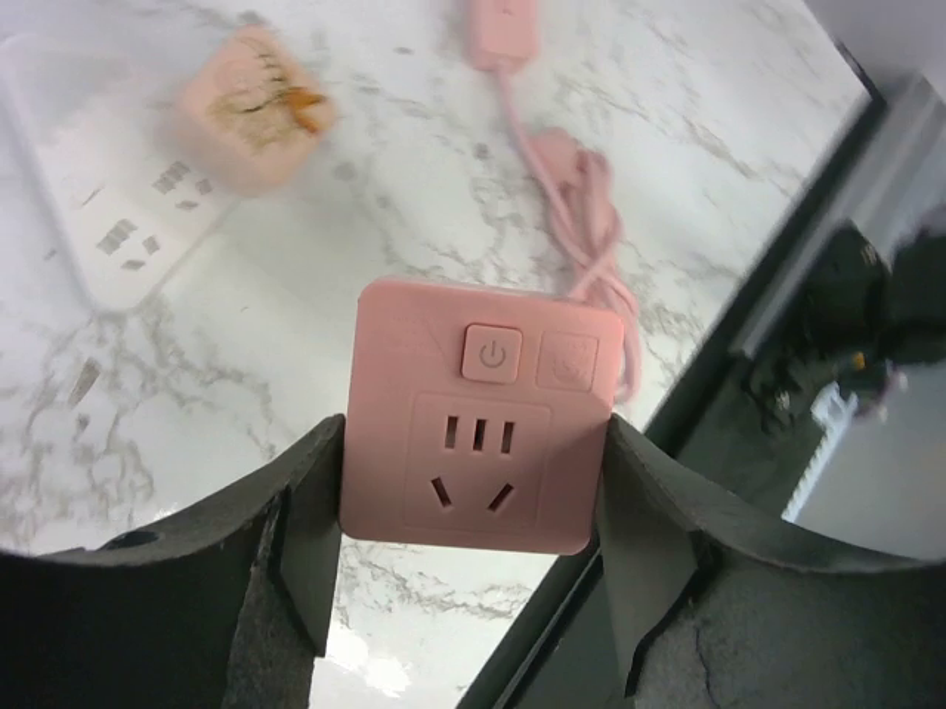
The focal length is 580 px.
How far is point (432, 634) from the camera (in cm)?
37.1
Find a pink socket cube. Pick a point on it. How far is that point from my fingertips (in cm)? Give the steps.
Where the fingertips would meet: pixel (475, 428), depth ≈ 14.9 cm
Pink socket cube: pixel (254, 114), depth ≈ 26.4 cm
Forward = object depth - fingertip depth = 26.4 - 14.9 = 11.5 cm
Right of the fingertips ≈ -10.3 cm
Down from the fingertips ≈ -13.0 cm
Straight-line distance = √(forward² + right² + down²) = √(11.5² + (-10.3)² + (-13.0)²) = 20.2 cm
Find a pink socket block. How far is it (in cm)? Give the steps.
Position in the image: (481, 399)
Opposite edges: (470, 547), (493, 288)
Apparent size = √((493 - 470)² + (547 - 288)²) = 260 px
Real size ≈ 5.9 cm
Depth = focal length × real size / apparent size = 580 × 5.9 / 260 = 13.2 cm
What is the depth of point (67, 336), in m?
0.310
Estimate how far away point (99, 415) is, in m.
0.313
